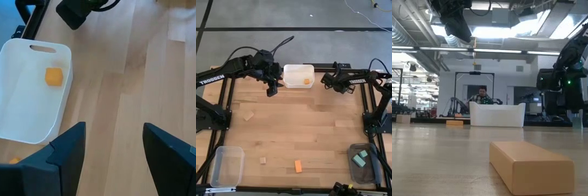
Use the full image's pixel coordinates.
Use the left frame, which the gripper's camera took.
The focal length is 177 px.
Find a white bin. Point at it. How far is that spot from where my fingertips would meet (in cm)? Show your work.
Where the fingertips would meet: pixel (115, 130), depth ~ 11.0 cm
White bin: pixel (21, 93), depth ~ 40.5 cm
Ahead = object depth - fingertip depth = 40.5 - 11.0 = 29.5 cm
Right of the fingertips ~ -18.9 cm
Down from the fingertips ~ -3.4 cm
Straight-line distance = sqrt(ahead**2 + right**2 + down**2) = sqrt(29.5**2 + (-18.9)**2 + (-3.4)**2) = 35.2 cm
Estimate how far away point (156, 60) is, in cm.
43.6
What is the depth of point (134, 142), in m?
0.36
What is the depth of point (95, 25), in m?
0.48
